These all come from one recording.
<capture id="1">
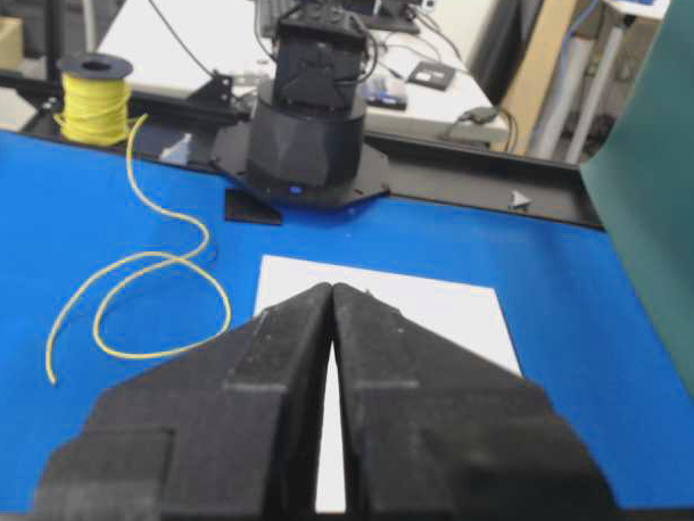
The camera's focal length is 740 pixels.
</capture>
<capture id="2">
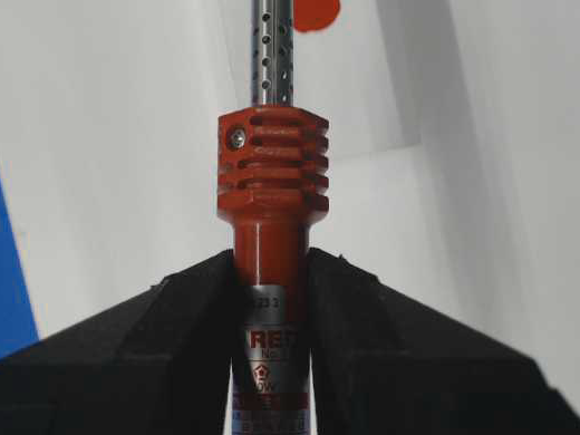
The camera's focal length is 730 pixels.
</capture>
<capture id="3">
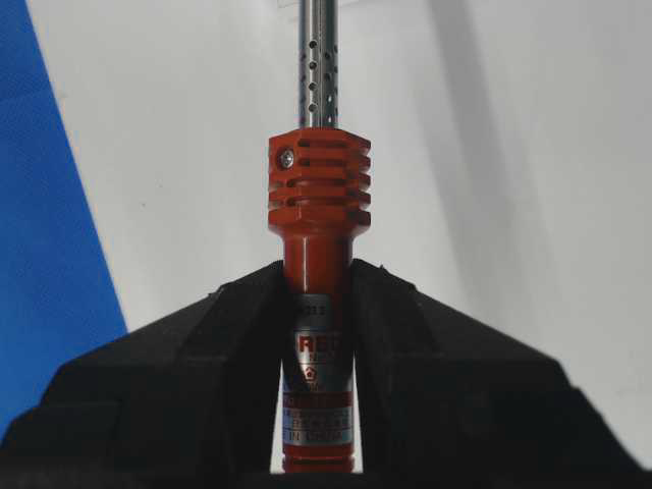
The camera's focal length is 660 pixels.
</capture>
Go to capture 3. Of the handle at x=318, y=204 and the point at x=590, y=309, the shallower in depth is the handle at x=318, y=204.
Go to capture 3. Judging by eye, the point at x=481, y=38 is 22.6 centimetres from the camera.
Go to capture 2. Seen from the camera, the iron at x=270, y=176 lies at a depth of 14.5 centimetres.
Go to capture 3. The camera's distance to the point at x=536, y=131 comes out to 22.9 centimetres.
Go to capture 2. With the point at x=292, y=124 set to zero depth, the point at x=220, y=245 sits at 9.8 centimetres.
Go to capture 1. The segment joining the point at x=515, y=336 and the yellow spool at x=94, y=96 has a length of 49.6 centimetres.
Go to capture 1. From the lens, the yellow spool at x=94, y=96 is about 77.9 centimetres away.
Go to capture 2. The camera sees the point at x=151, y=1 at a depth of 24.2 centimetres.
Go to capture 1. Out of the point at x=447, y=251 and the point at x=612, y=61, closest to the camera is the point at x=447, y=251.
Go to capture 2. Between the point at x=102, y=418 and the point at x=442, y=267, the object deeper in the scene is the point at x=442, y=267.
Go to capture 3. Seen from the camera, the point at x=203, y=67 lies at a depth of 23.0 centimetres.
